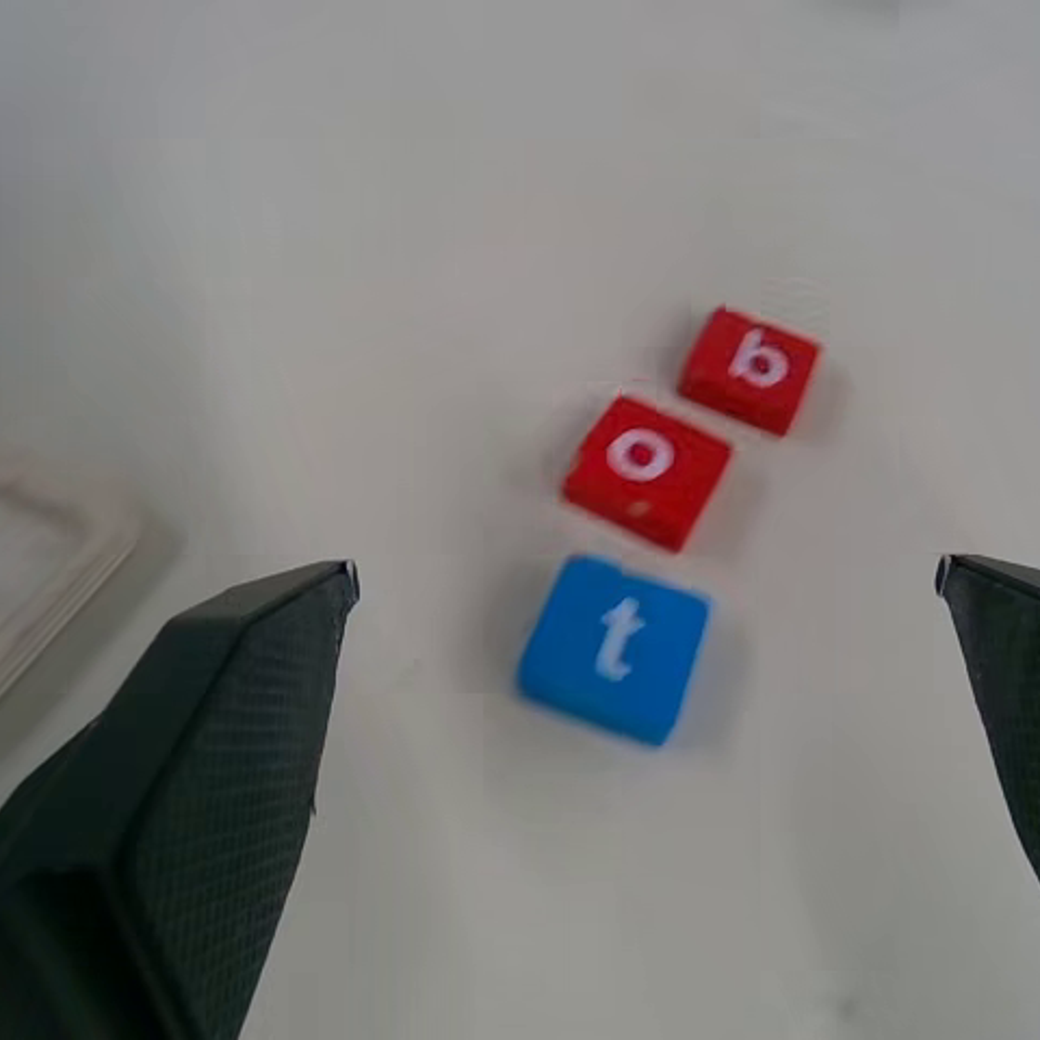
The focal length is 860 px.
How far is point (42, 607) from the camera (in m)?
0.167
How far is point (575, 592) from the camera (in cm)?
17.1
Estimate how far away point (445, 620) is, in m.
0.175
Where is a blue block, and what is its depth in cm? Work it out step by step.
Position in the image: (609, 659)
Edges: (539, 619), (689, 675)
Size in pixels = √((689 - 539)² + (675 - 619)²) = 160 px
True size ≈ 3.1 cm
Depth = focal length · true size / size in pixels = 860 · 3.1 / 160 = 16.7 cm
